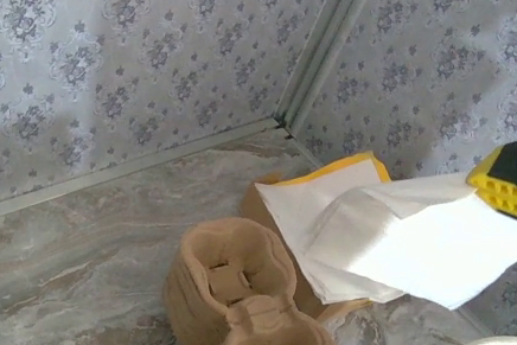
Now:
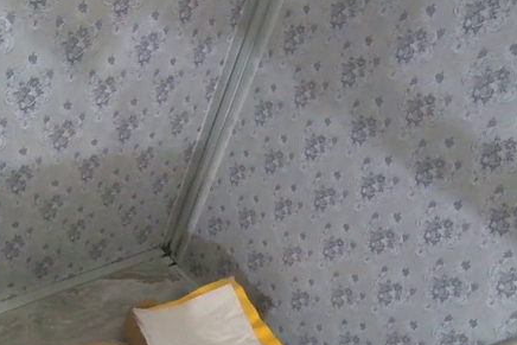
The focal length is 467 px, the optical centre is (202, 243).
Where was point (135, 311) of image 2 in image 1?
[258, 186]
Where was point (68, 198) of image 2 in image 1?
[181, 39]
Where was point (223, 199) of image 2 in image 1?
[363, 53]
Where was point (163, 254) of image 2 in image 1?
[276, 125]
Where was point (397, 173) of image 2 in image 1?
out of view
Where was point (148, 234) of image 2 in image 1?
[263, 99]
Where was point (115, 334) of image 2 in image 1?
[231, 214]
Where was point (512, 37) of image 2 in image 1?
out of view
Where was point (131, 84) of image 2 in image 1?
out of view
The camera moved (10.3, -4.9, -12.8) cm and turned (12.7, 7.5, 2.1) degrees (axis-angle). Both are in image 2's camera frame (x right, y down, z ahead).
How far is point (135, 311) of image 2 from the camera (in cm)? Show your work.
In image 1: (258, 186)
Lens distortion: small
With the camera's turn undone = (258, 186) rotated by (-12.7, -7.5, -2.1) degrees = (196, 289)
Shift in x = 196 − 135 = 61 px
Pixels from centre = 196 − 202 = -6 px
Depth = (focal length × move right − pixels from centre × move ahead) / shift = (467 × 10.3 − (-6) × (-12.8)) / 61 = (4810.1 − 76.8) / 61 = 4733.3 / 61 = 77.6 cm
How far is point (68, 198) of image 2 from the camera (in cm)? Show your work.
In image 1: (181, 39)
Lens distortion: small
With the camera's turn undone = (181, 39) rotated by (-12.7, -7.5, -2.1) degrees = (117, 153)
Shift in x = 117 − 68 = 49 px
Pixels from centre = 117 − 202 = -85 px
Depth = (focal length × move right − pixels from centre × move ahead) / shift = (467 × 10.3 − (-85) × (-12.8)) / 49 = (4810.1 − 1088) / 49 = 3722.1 / 49 = 76.0 cm
